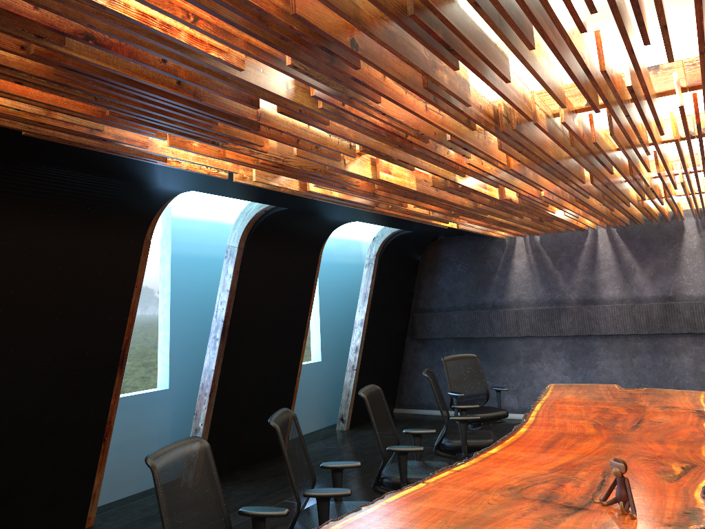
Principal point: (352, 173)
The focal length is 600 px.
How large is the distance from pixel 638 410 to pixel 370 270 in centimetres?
481

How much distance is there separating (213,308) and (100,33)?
251 inches

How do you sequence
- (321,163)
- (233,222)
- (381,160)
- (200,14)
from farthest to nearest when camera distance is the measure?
(233,222), (381,160), (321,163), (200,14)

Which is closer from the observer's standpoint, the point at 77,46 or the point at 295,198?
the point at 77,46

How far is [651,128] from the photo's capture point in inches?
154

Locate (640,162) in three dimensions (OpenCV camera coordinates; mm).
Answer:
(2550, -97, 5344)

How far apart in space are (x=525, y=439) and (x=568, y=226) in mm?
5184

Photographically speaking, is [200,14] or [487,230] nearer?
[200,14]

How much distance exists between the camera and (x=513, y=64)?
14.4ft

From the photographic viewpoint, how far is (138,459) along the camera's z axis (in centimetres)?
681

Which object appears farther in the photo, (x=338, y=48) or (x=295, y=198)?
(x=295, y=198)

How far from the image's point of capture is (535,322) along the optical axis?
9919 mm

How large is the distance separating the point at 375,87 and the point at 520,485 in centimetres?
254

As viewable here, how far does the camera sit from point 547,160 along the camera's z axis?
4.64 meters

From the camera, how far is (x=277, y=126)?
3449 mm

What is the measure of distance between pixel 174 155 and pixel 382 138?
1366 mm

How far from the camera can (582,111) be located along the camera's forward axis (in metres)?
3.99

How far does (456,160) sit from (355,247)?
7345 millimetres

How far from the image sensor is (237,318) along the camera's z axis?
7.10 metres

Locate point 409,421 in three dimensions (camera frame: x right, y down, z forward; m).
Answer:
(0.95, 4.12, 10.03)

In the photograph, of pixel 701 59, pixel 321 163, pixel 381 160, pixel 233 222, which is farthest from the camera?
pixel 233 222

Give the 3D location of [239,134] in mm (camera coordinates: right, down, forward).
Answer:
(-671, -232, 3575)

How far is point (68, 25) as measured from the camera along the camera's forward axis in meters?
2.20
